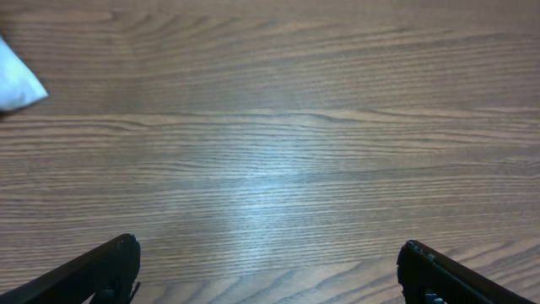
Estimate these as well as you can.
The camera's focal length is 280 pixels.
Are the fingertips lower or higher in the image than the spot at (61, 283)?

higher

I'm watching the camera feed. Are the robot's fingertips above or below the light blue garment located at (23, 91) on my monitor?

below

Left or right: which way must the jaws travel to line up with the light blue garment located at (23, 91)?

left

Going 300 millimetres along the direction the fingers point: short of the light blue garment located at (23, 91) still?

no

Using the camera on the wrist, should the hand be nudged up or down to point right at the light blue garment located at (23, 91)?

up

